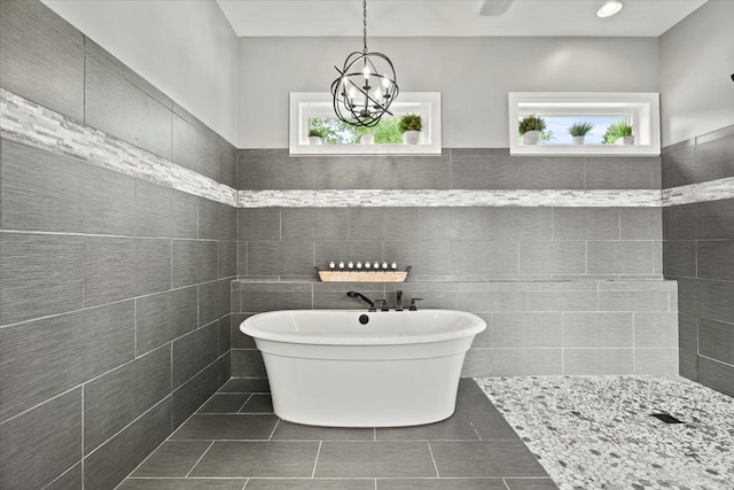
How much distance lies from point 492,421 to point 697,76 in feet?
10.4

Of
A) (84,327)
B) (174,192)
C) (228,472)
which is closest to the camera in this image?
(84,327)

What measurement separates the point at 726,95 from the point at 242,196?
12.8 feet

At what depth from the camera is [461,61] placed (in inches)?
146

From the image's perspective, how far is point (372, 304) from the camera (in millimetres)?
3289

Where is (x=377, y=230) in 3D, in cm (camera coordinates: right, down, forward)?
(10, -13, 365)

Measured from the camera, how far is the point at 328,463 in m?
2.14

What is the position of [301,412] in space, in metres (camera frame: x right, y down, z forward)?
(-0.42, 1.06, 2.57)

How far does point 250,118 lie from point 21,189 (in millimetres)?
2504

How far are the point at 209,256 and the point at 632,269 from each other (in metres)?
3.60

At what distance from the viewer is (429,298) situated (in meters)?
3.47

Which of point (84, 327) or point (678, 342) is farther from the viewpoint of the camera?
point (678, 342)

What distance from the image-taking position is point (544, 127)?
3.79 metres

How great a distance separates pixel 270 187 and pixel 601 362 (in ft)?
10.7

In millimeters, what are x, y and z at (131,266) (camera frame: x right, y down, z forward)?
(-1178, 109, 2039)

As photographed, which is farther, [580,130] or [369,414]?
[580,130]

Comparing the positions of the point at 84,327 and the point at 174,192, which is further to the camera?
the point at 174,192

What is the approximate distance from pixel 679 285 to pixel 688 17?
221cm

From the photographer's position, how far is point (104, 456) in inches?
72.1

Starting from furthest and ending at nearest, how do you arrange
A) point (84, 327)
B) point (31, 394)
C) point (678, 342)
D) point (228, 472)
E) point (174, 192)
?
point (678, 342) → point (174, 192) → point (228, 472) → point (84, 327) → point (31, 394)

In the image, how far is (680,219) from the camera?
3430 millimetres

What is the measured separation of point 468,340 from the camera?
2.58 meters

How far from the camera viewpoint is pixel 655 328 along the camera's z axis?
348 centimetres
